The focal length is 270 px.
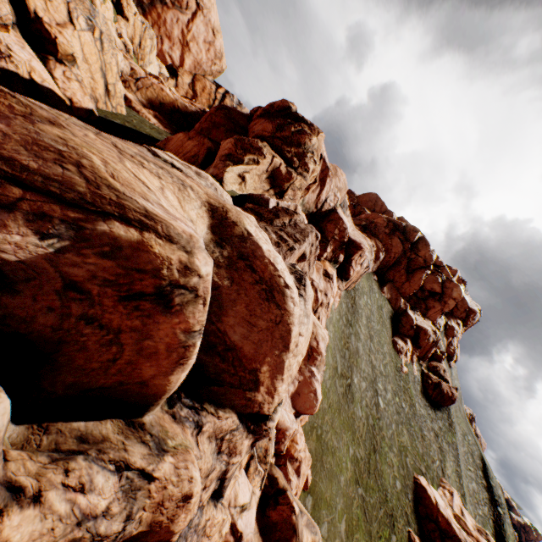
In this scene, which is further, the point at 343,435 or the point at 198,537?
the point at 343,435

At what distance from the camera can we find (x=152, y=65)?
49.1 metres

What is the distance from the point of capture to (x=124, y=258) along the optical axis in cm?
302

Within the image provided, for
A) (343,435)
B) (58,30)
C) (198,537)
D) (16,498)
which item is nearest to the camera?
(16,498)

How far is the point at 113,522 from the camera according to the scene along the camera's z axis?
298 centimetres

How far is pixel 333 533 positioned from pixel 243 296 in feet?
84.4

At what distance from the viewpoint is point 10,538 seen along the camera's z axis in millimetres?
2375

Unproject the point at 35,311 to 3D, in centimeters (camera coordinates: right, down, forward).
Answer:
(-247, 42, 285)

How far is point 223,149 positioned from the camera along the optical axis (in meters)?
14.5

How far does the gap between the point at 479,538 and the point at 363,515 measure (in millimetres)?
19253

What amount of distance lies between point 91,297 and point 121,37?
2075 inches

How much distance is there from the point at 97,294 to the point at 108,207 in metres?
0.99

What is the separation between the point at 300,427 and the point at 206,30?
74423mm

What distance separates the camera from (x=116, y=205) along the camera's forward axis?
3.13 metres

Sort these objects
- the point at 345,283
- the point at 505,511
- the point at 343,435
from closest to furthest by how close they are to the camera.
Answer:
the point at 343,435 < the point at 345,283 < the point at 505,511

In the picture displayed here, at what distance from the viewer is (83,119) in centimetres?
2031

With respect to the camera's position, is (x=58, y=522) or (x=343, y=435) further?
(x=343, y=435)

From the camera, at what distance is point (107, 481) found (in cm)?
310

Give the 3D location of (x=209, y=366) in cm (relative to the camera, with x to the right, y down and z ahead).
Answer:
(-122, 189, 537)

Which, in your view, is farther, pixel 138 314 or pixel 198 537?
pixel 198 537

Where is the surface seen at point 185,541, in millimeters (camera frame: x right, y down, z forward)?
(-1376, 4376, 4383)

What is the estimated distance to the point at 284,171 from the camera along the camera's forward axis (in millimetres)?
16359

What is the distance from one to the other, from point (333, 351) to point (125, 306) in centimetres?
2665
